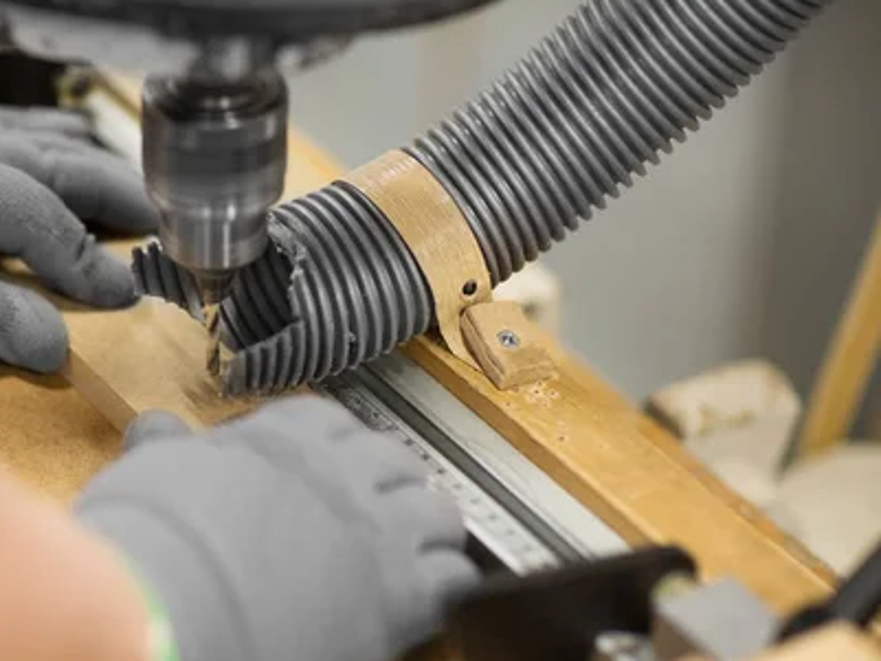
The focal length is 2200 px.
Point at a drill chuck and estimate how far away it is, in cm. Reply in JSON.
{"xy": [214, 170], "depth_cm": 81.7}
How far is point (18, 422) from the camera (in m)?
0.978
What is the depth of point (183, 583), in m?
0.763
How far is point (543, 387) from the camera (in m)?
0.951
